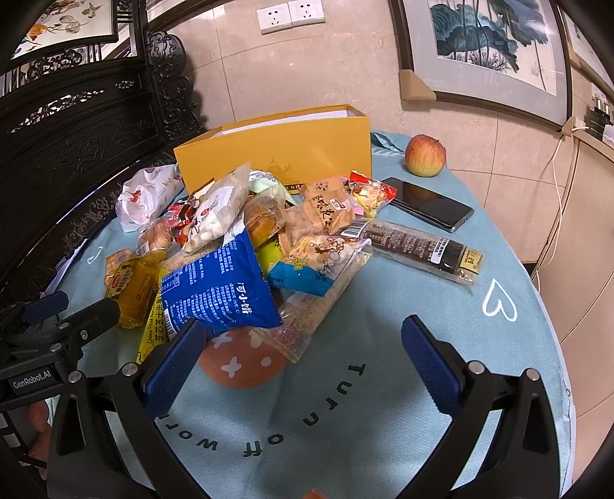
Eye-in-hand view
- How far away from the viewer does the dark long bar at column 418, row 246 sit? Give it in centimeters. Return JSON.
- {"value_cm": 20.0}
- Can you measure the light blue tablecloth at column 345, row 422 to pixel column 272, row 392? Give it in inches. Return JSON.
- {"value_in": 2.2}
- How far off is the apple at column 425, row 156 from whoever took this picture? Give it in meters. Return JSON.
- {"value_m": 0.342}
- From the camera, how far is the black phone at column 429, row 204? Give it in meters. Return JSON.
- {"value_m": 0.285}
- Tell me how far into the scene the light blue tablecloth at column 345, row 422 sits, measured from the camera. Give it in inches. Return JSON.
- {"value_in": 4.8}
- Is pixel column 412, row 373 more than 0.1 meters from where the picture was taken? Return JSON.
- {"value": true}
